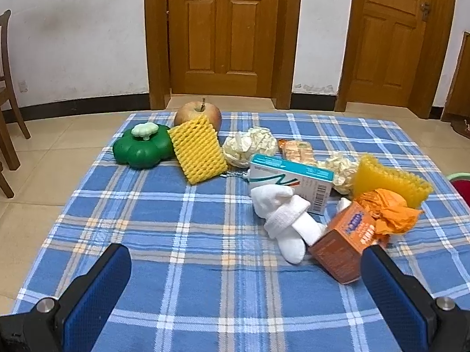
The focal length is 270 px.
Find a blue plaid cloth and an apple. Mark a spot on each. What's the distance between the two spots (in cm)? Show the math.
Blue plaid cloth: at (225, 346), depth ~ 17.2 cm
Apple: at (190, 111), depth ~ 37.0 cm
Offset across the image ~ 22.1 cm
Depth offset = 37.0 - 17.2 = 19.8 cm
Total distance = sqrt(offset across the image**2 + depth offset**2) = sqrt(22.1**2 + 19.8**2) = 29.7 cm
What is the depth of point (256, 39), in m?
1.82
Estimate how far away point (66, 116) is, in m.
1.77
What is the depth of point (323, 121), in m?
0.50
